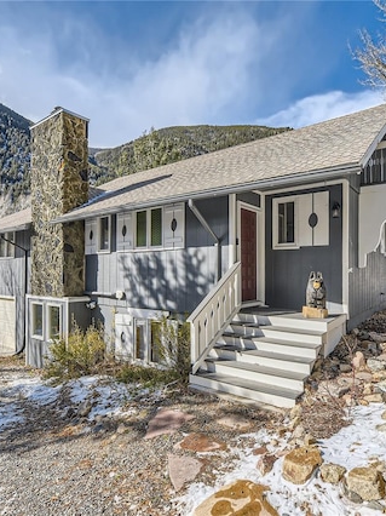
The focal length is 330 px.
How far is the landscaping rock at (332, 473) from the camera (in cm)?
313.7
